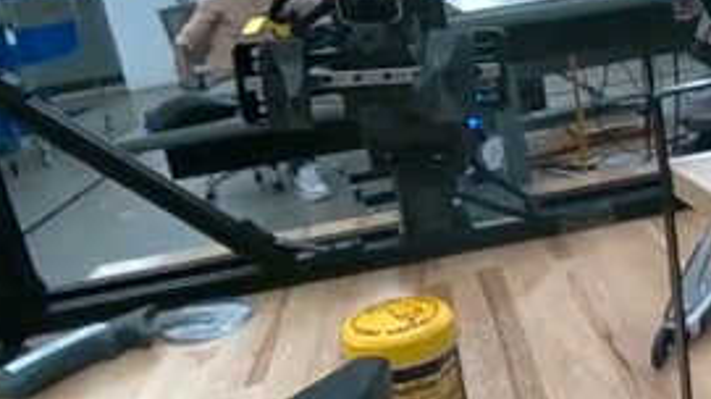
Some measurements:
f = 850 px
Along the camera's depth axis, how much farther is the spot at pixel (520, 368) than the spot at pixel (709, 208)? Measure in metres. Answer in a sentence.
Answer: Depth-wise, the spot at pixel (520, 368) exceeds the spot at pixel (709, 208) by 0.211 m.
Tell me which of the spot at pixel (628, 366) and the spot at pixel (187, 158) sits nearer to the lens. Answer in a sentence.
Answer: Looking at the spot at pixel (628, 366) and the spot at pixel (187, 158), what sits nearer the lens is the spot at pixel (628, 366).
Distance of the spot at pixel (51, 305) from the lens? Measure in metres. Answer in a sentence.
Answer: The photo places the spot at pixel (51, 305) at a depth of 0.816 m.
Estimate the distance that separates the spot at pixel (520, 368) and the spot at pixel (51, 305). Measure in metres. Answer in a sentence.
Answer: The estimated distance from the spot at pixel (51, 305) to the spot at pixel (520, 368) is 0.465 m.
